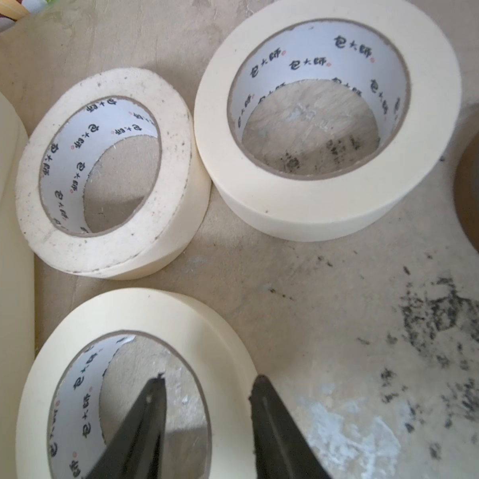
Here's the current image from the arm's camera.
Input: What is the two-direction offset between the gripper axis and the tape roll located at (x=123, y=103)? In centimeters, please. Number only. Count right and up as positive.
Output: -5.1, 8.3
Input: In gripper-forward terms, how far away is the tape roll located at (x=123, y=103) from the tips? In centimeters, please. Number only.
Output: 11.6
